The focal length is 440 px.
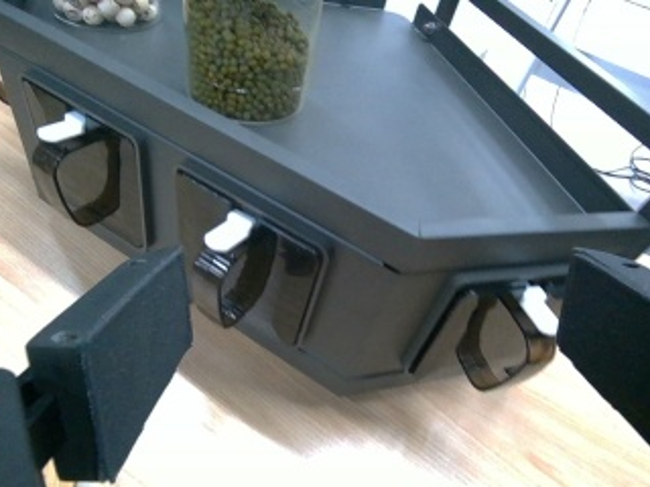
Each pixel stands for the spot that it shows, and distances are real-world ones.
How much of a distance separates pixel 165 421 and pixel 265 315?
8.3 cm

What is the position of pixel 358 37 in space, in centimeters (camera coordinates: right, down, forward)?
(2.6, -16.1, 34.3)

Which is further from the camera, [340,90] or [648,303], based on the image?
[340,90]

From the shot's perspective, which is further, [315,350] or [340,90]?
[340,90]

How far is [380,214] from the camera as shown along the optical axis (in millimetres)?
167

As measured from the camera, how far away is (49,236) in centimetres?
31.5

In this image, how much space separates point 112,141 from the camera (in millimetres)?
224

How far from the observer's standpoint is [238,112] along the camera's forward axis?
22.0 cm

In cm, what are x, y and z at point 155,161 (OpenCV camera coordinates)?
(-8.3, -4.1, 21.9)

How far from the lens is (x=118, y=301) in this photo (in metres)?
0.072

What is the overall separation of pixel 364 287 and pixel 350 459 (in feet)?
0.395

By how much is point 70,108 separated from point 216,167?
0.094 meters

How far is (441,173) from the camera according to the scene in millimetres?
231

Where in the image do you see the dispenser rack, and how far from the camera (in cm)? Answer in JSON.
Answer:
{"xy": [433, 191], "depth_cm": 21.9}

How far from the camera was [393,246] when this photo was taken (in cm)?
17.0

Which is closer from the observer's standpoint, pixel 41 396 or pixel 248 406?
pixel 41 396

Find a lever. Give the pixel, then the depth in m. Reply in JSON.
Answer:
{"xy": [226, 232], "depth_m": 0.191}

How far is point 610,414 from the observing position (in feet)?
0.987

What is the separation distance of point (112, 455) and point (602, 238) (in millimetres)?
207
